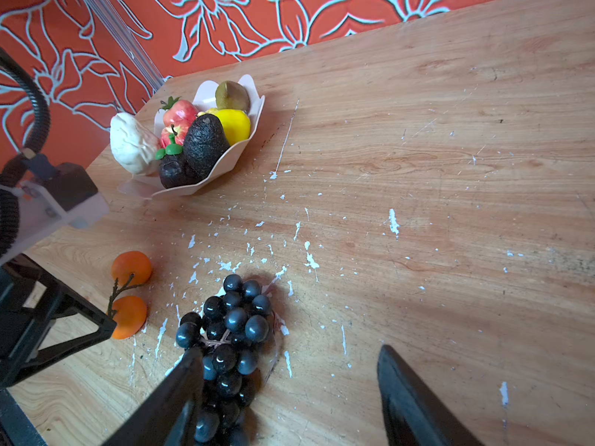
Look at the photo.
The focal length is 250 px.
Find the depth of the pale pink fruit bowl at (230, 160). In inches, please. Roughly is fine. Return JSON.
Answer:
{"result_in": 13}
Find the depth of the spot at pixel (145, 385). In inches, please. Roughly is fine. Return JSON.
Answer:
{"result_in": 10}
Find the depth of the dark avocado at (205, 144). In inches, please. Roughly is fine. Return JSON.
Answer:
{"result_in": 12}
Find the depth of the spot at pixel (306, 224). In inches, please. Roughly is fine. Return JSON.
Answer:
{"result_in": 11}
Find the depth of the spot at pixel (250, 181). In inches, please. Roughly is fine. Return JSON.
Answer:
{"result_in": 15}
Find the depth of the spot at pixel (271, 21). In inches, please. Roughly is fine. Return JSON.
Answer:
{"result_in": 21}
